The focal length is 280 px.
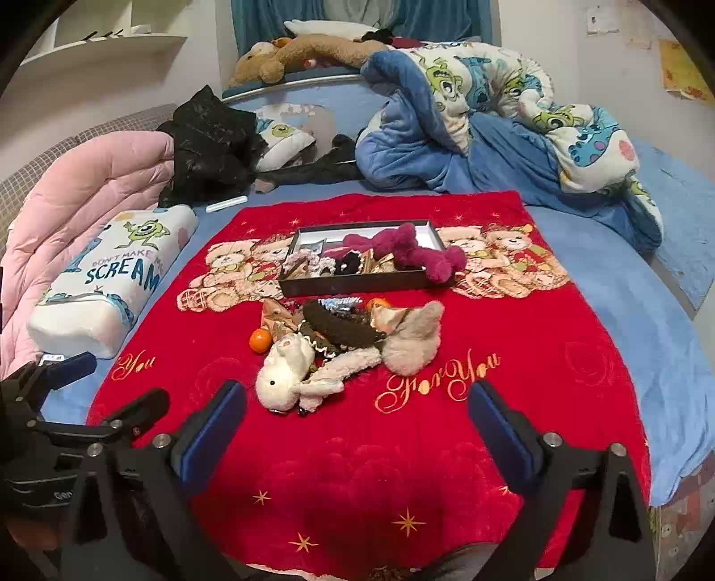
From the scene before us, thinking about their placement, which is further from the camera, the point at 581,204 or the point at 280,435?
the point at 581,204

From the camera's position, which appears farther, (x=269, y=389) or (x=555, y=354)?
(x=555, y=354)

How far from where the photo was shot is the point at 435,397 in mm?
320

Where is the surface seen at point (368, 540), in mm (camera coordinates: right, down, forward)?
(12, 242, 203)

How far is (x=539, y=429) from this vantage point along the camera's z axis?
260 mm

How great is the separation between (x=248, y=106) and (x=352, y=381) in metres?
1.494

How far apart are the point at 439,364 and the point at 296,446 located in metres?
0.212

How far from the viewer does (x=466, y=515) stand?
210 mm

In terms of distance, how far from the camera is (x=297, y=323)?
15.86 inches

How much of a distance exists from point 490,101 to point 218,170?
1.132 m

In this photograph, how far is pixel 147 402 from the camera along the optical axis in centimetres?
11.3

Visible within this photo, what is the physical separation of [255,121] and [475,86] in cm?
103.5

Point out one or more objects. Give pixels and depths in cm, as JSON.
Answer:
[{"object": "box", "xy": [358, 281], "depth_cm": 46.9}, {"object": "rabbit", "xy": [283, 374], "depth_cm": 31.4}]

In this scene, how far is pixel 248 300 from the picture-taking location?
48.1cm

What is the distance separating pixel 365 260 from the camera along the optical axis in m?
0.493

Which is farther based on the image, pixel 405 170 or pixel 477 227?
pixel 405 170

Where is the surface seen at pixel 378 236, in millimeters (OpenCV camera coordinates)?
(39, -122, 492)

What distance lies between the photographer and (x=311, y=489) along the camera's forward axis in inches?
9.66
